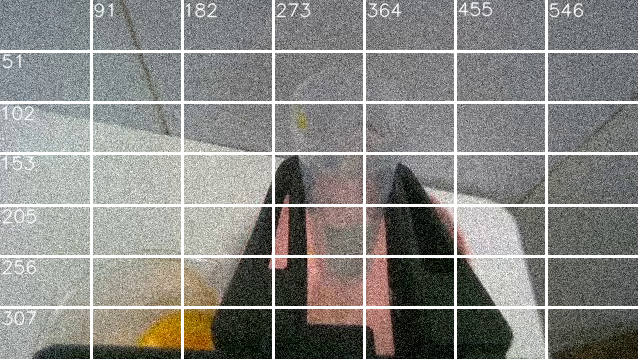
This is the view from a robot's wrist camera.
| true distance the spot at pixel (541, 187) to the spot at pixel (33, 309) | 46.8 cm |
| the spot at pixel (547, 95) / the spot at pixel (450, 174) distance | 11.4 cm |
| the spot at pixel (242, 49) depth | 26.4 cm |
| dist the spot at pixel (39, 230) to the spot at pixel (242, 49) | 23.6 cm |
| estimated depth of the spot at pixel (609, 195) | 28.8 cm |
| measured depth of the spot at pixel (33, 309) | 24.2 cm |
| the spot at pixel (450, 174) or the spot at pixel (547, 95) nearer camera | the spot at pixel (547, 95) |
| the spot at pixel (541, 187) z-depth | 33.6 cm |
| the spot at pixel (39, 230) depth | 27.8 cm |
